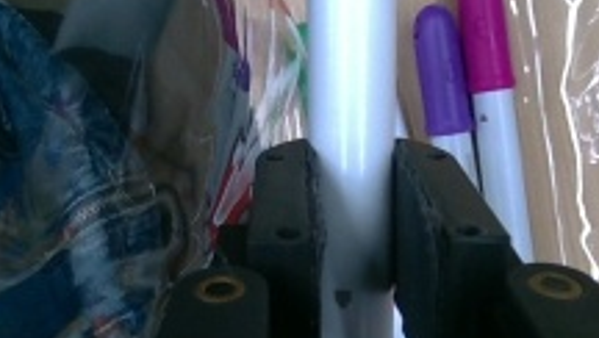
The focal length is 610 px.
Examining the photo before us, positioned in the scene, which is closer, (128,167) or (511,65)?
(511,65)

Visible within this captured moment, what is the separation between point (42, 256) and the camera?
10.51 inches

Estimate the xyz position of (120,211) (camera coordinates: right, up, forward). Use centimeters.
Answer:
(-8.2, -2.0, 27.7)

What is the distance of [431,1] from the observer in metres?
0.226

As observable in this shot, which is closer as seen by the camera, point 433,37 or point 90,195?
point 433,37

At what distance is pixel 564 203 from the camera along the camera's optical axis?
0.227m

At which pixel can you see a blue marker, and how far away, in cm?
(350,23), 10.5 cm

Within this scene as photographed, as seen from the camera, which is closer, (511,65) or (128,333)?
(511,65)

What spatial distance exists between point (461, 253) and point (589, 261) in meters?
0.176

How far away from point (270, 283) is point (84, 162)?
222 mm

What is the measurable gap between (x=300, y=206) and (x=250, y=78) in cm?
15.7

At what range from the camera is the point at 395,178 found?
0.373 ft

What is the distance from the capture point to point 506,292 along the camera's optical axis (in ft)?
0.249

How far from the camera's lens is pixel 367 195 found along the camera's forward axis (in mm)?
109

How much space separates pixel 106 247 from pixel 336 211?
191mm

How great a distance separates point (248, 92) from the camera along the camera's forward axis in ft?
0.786

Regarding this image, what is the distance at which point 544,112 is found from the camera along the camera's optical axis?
0.737 feet

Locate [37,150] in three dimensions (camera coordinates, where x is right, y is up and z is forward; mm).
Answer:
(-121, 8, 277)
